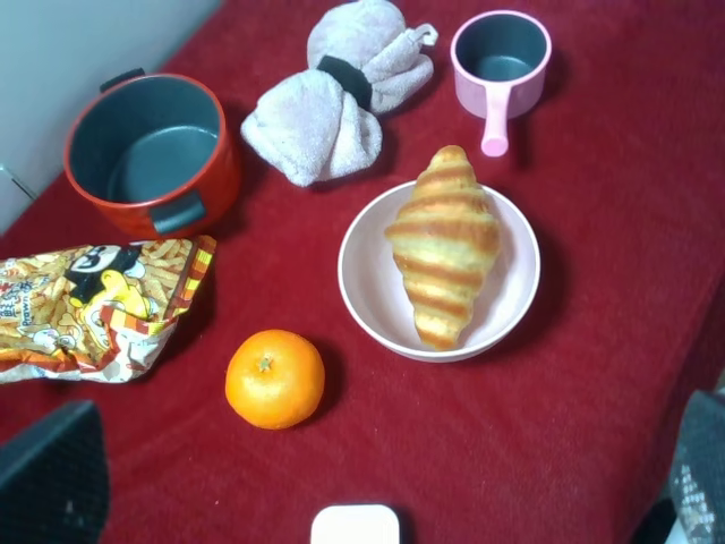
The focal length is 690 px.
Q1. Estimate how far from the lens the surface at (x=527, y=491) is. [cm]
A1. 49.3

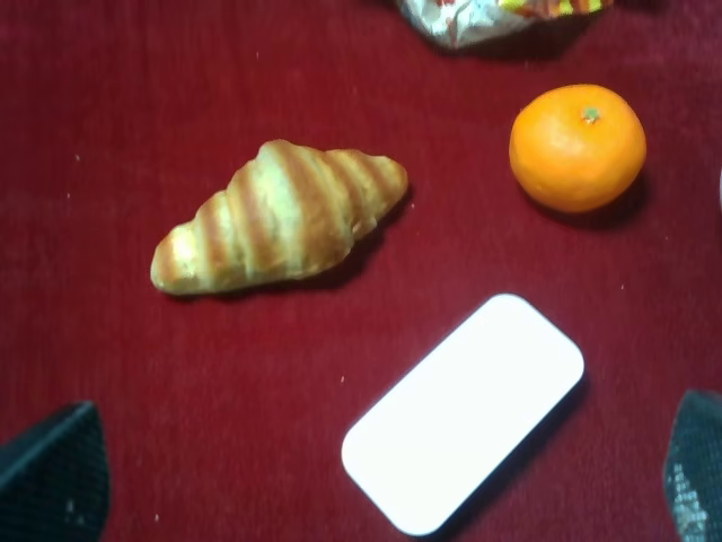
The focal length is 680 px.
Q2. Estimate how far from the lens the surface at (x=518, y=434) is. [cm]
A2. 32.9

